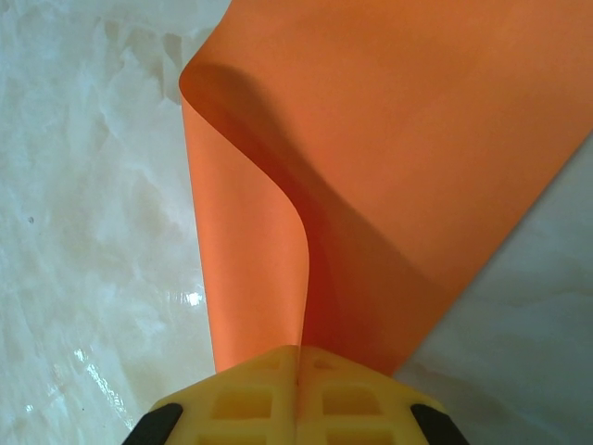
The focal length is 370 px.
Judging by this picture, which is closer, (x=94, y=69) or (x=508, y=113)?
(x=508, y=113)

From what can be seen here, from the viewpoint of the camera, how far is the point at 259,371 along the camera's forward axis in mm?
76

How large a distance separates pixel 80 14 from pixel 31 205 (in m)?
0.091

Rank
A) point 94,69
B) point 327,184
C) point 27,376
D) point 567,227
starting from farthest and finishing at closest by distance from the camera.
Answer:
point 27,376 → point 94,69 → point 327,184 → point 567,227

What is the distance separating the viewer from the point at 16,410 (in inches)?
7.64

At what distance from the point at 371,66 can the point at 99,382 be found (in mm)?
159

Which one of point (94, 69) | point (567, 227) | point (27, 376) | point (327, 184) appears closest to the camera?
point (567, 227)

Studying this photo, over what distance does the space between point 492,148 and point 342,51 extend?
4.2 cm

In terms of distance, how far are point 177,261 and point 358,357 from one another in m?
0.068

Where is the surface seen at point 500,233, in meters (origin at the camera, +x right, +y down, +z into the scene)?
(0.041, 0.001, 0.073)

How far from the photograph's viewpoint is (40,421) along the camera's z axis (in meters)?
0.181

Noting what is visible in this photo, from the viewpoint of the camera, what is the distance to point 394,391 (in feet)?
0.221

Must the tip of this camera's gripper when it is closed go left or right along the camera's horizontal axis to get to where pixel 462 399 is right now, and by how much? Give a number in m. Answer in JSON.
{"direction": "right", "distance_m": 0.036}

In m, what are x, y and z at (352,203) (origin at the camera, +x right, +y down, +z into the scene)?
(0.013, -0.006, 0.088)

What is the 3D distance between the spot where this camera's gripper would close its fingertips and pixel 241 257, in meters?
0.034

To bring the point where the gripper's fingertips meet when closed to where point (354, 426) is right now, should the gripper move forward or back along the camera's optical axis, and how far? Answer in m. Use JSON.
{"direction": "back", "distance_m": 0.035}

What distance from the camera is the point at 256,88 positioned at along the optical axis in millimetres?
100

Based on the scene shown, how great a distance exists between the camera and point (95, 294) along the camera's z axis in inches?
5.92

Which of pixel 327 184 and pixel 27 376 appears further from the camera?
pixel 27 376

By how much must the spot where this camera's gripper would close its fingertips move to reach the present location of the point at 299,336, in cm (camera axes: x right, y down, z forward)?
(0.0, -0.6, 0.4)

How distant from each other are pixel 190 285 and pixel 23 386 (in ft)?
0.467

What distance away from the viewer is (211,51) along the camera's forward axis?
10.9 centimetres

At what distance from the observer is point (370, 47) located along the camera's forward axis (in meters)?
0.084

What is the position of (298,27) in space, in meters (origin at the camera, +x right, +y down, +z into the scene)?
(0.000, -0.051, 0.093)

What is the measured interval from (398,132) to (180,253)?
0.081 metres

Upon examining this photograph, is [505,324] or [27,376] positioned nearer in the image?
[505,324]

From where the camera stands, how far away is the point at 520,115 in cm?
7.0
